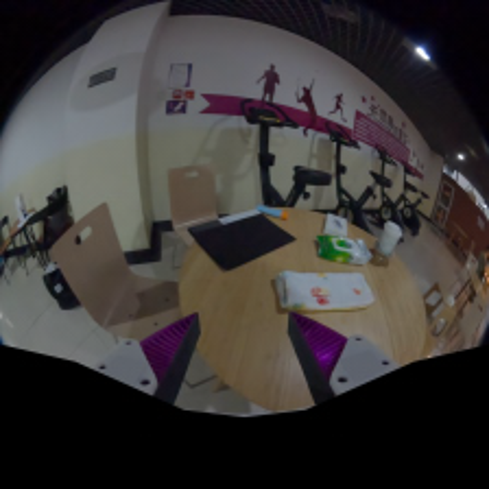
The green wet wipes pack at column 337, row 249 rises 0.043m from the table.
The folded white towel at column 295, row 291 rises 0.034m from the table.
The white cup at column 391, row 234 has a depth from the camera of 0.573m.
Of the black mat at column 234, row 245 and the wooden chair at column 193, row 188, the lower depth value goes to the black mat.
